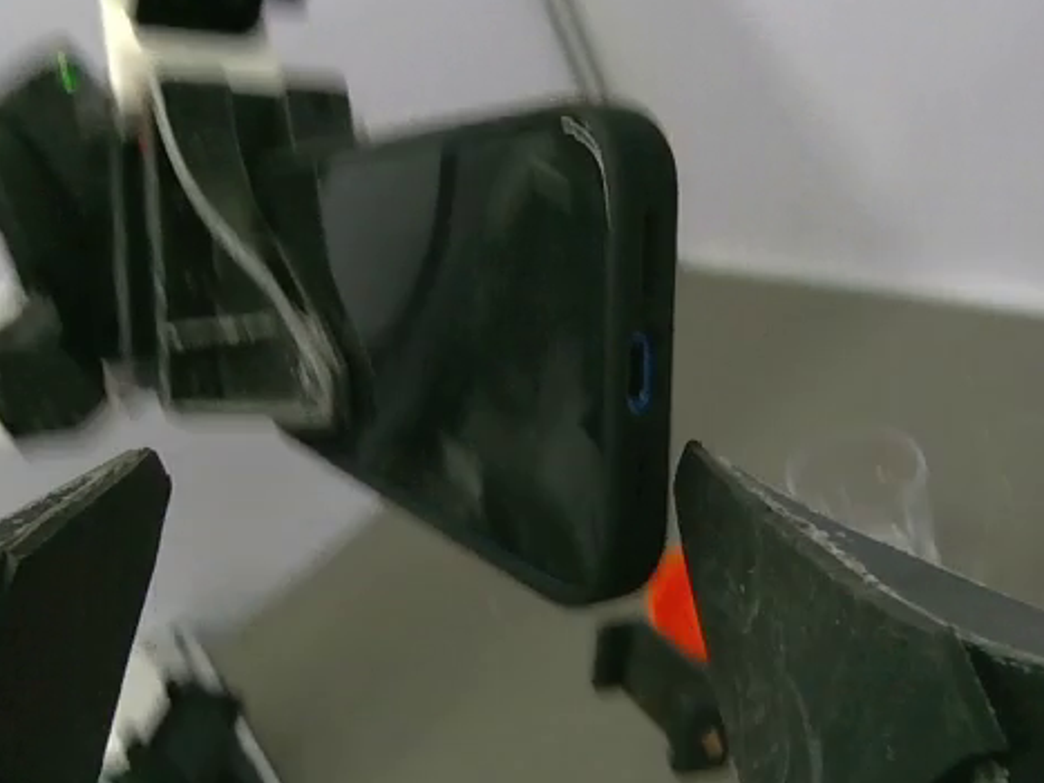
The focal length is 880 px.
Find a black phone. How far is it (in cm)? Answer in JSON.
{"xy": [499, 256], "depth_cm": 13.4}
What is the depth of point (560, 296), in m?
0.122
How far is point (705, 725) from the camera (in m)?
0.336
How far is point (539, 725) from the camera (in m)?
0.619
